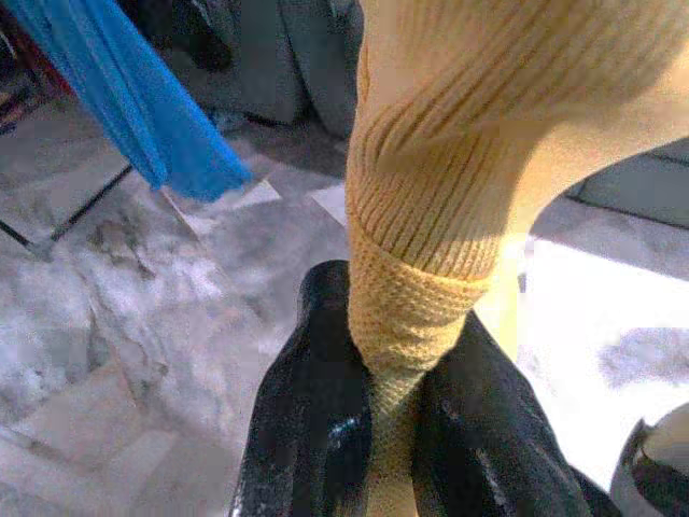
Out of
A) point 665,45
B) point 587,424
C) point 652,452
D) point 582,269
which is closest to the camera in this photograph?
point 665,45

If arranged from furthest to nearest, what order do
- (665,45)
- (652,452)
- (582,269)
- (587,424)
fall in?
(582,269)
(587,424)
(652,452)
(665,45)

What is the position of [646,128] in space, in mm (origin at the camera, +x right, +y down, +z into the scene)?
(41, -18, 60)

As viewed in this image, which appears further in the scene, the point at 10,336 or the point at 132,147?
the point at 10,336

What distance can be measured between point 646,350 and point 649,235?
0.967 ft

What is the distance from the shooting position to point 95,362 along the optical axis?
0.97m

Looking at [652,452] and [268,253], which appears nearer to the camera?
[652,452]

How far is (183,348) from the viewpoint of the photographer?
0.96 m

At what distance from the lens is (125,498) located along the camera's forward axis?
809mm

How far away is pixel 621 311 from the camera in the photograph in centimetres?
91.0

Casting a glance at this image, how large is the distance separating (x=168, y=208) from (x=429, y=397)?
1.29 meters

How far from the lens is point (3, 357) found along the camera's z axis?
1005 millimetres

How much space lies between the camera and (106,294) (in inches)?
42.26

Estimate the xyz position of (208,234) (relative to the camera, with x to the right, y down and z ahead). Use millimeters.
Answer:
(-370, -63, 1149)

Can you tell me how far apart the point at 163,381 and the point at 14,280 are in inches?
22.68

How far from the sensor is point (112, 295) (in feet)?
3.51

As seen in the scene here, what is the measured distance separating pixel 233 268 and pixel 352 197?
1.05 m

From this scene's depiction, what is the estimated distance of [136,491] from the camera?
0.81 meters

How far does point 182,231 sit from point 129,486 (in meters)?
0.61

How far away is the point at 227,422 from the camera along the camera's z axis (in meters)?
0.86

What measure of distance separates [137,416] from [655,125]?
1011 millimetres

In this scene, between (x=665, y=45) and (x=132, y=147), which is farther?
(x=132, y=147)

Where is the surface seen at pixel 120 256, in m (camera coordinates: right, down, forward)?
(-0.601, -0.003, 1.141)
